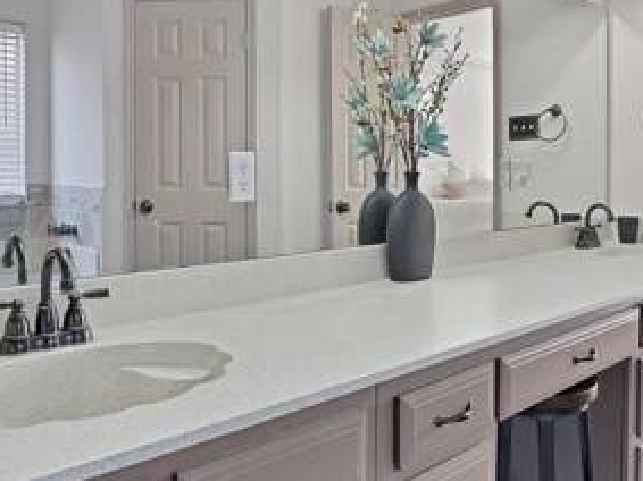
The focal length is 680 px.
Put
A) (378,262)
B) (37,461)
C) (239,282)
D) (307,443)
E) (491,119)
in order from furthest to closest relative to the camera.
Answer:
1. (491,119)
2. (378,262)
3. (239,282)
4. (307,443)
5. (37,461)

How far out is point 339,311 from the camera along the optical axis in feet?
5.00

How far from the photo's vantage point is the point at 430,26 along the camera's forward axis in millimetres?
2045

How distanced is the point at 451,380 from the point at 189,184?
71 cm

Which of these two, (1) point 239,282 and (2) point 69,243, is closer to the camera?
(2) point 69,243

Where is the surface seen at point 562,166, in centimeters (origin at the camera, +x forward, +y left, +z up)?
(288, -102, 32)

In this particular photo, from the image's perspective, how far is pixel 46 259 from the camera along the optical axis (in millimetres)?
1219

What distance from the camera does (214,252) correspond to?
5.18 feet

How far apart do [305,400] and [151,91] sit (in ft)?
2.71

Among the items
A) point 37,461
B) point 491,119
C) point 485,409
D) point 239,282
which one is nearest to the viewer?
point 37,461

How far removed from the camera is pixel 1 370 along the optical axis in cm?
108

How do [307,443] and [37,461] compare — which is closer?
[37,461]

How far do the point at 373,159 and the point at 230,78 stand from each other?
52 centimetres

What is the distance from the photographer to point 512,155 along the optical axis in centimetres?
264

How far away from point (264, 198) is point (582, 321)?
81 centimetres

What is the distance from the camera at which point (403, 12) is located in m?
1.97

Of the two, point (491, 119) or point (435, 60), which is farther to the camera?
point (491, 119)

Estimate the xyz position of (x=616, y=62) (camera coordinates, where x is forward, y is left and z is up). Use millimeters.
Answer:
(3067, -1342, 815)

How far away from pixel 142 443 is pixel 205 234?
2.62ft

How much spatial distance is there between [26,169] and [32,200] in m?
0.06

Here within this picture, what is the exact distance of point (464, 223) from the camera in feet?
7.65

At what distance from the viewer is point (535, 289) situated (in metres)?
1.85

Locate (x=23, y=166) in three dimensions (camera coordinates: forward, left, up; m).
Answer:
(1.29, 0.57, 0.14)
